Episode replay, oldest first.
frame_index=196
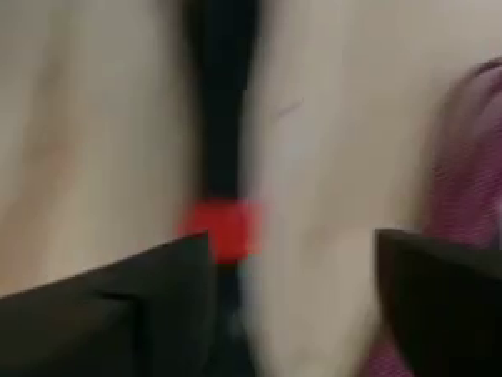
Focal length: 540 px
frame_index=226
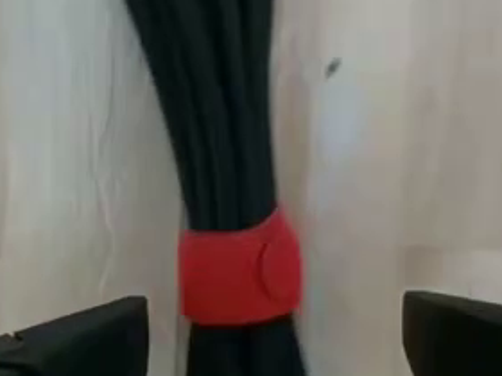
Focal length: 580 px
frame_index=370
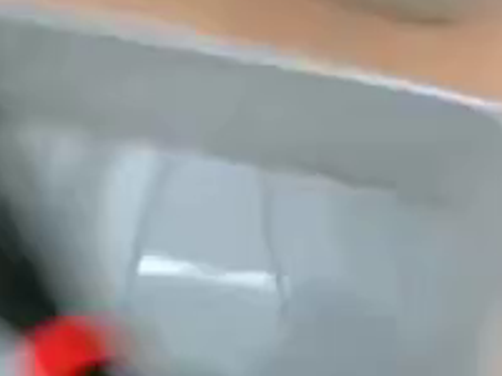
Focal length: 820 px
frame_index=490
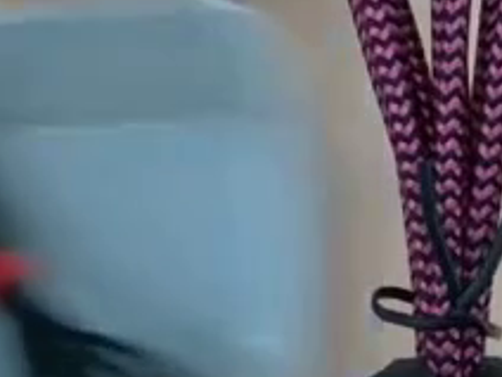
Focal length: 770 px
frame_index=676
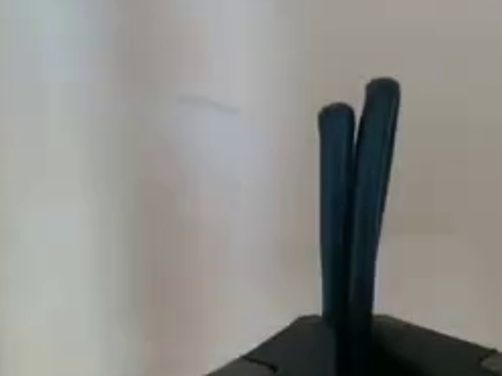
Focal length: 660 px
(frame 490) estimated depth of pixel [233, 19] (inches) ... 8.3
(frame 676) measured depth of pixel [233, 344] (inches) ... 6.9
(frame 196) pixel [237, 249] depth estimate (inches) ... 6.7
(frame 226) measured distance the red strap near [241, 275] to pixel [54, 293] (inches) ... 1.4
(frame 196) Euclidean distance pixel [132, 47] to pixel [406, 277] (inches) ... 4.1
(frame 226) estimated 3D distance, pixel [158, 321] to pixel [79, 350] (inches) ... 1.7
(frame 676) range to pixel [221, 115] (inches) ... 6.6
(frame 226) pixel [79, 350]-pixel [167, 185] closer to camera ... pixel [79, 350]
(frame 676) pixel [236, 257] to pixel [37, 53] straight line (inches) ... 2.9
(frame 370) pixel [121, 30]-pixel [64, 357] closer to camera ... pixel [121, 30]
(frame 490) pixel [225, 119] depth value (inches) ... 11.0
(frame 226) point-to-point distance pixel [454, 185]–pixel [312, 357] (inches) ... 1.8
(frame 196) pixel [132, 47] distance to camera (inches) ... 6.1
